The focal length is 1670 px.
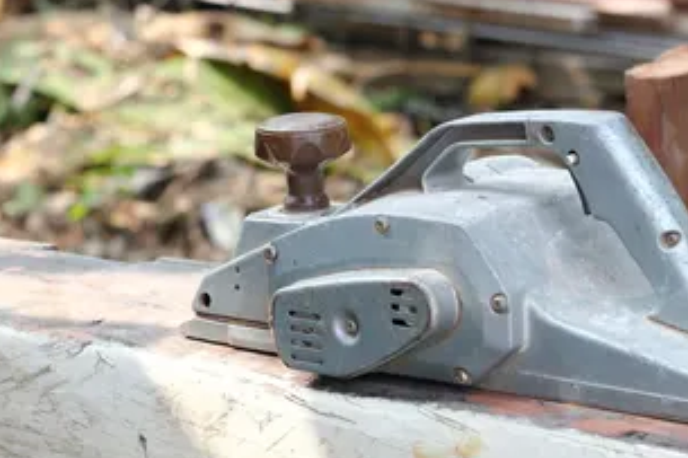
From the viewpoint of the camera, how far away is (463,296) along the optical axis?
1444 mm

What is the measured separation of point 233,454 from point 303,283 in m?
0.17

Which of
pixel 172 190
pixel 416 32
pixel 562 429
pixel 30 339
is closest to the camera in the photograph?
pixel 562 429

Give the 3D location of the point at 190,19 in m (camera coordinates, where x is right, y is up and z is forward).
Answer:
(-0.52, 0.71, 5.65)

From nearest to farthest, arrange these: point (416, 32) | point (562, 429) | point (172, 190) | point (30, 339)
point (562, 429)
point (30, 339)
point (172, 190)
point (416, 32)

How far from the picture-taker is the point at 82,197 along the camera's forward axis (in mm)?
4857

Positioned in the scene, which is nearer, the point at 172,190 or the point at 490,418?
the point at 490,418

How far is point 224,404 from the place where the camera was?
5.08 feet

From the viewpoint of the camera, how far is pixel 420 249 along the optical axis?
1.47 meters

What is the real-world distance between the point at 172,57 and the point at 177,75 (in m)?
0.16

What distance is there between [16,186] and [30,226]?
0.19m

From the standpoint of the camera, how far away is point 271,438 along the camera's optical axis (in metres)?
1.52

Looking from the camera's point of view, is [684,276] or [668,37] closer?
[684,276]

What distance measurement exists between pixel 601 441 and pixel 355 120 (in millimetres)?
3445

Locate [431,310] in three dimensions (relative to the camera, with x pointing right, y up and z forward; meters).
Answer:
(0.07, -0.07, 1.43)

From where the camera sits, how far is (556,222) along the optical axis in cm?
151

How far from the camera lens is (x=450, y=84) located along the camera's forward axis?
5.68 metres

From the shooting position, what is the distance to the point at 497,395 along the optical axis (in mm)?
1475

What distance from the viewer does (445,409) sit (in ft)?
4.74

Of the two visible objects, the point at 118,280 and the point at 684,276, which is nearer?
the point at 684,276

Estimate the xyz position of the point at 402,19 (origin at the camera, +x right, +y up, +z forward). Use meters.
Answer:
(0.20, 0.71, 5.66)

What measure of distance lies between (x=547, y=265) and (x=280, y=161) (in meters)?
0.32

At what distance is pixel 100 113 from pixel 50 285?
3340 mm
